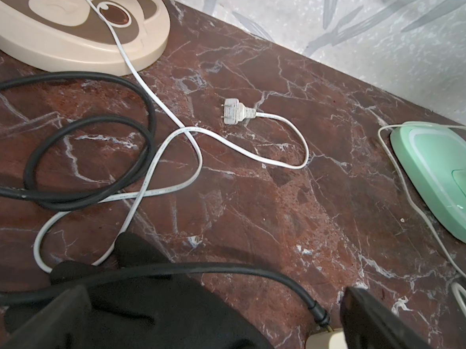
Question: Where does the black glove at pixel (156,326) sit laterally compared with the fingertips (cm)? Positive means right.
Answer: -3.7

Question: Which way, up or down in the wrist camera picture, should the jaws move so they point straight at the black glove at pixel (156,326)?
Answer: down

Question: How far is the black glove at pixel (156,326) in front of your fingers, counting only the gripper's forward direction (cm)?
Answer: 4.6

